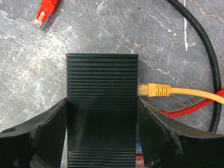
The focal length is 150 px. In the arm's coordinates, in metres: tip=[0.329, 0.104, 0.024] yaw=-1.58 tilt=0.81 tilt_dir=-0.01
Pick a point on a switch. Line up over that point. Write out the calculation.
Switch: pixel (102, 105)
Where the gripper would land: (102, 101)
Error right in the picture ≈ 0.000 m
Error up in the picture ≈ -0.001 m
Picture right, in the arm's axes = (cos(yaw), sin(yaw)) = (cos(-1.58), sin(-1.58)) = (-0.009, -1.000)
Picture up, in the arm's axes = (-sin(yaw), cos(yaw)) = (1.000, -0.009)
Move = error right × picture right + error up × picture up = 0.000 × (-0.009, -1.000) + (-0.001) × (1.000, -0.009) = (-0.001, 0.000) m
Target = tip + move = (0.329, 0.104) + (-0.001, 0.000) = (0.328, 0.104) m
Distance to move = √((-0.001)² + 0.000²) = 0.001 m
Lined up before the move (within 0.02 m)? 0.001 < 0.02, so yes
